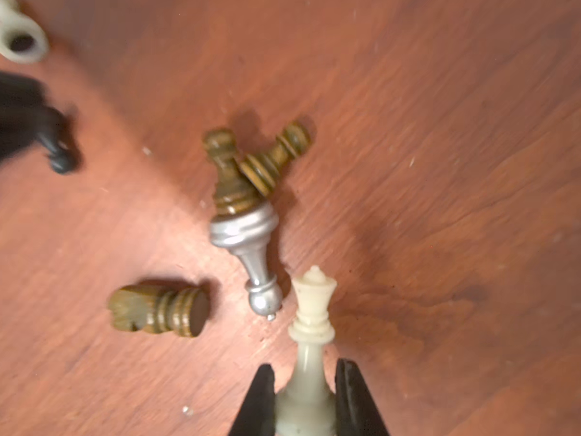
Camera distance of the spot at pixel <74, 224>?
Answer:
0.145 meters
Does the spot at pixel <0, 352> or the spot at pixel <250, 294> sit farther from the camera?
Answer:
the spot at pixel <0, 352>
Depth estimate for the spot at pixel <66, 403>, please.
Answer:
0.154 meters
